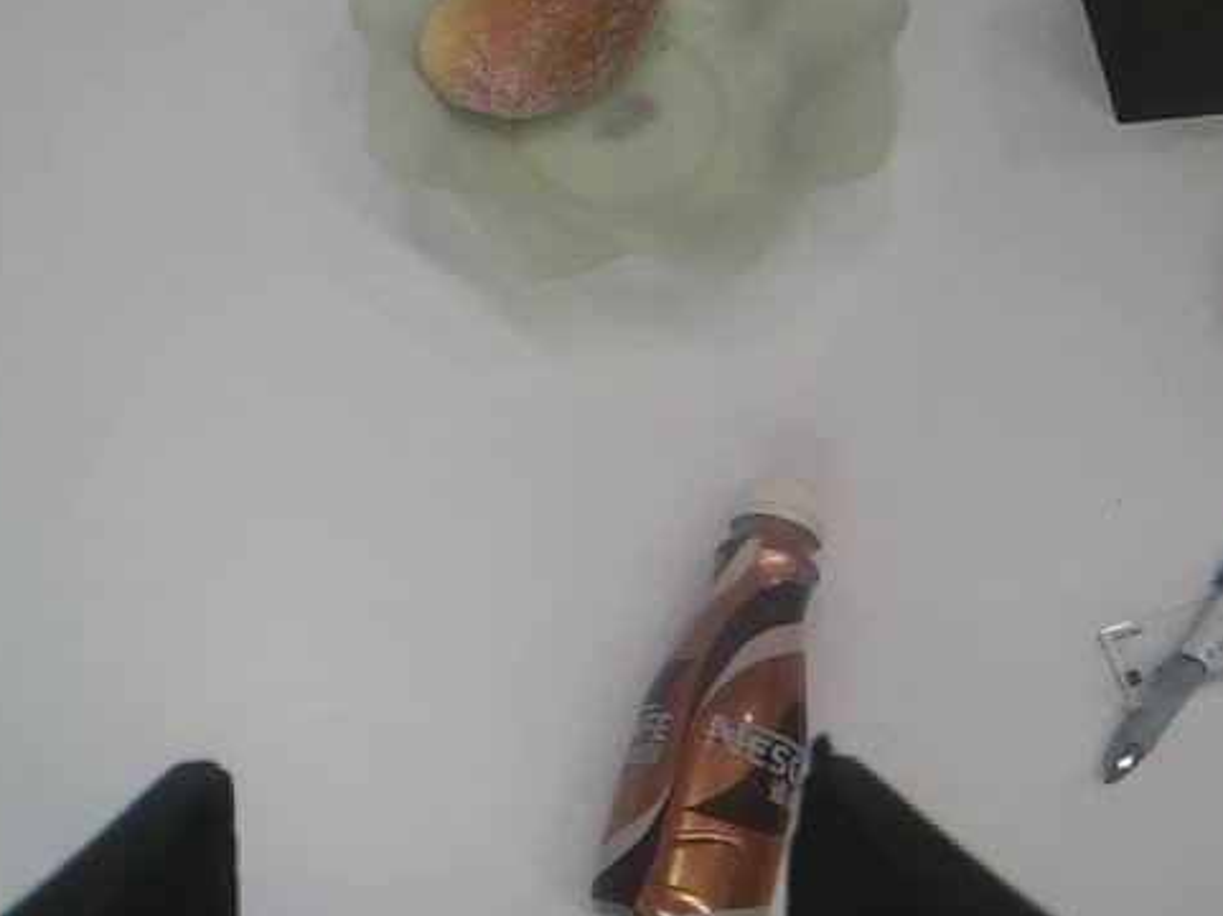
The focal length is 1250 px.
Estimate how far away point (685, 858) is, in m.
0.391
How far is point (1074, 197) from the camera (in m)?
0.524
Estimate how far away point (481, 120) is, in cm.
53.1
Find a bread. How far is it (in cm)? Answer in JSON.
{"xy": [537, 31], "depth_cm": 48.9}
